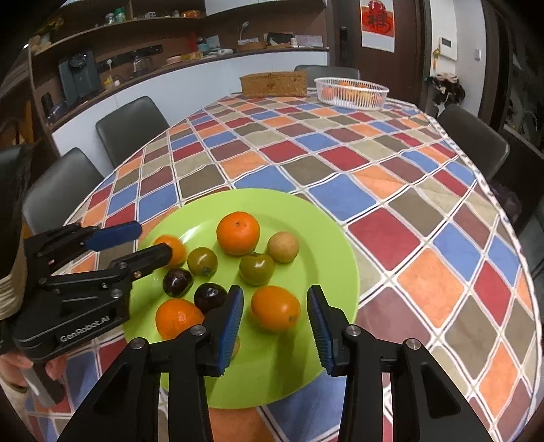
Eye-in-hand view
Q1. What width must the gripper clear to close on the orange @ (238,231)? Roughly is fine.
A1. Around 40mm

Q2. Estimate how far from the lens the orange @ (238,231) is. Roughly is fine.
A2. Around 180mm

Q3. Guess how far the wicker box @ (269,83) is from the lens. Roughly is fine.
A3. Around 643mm

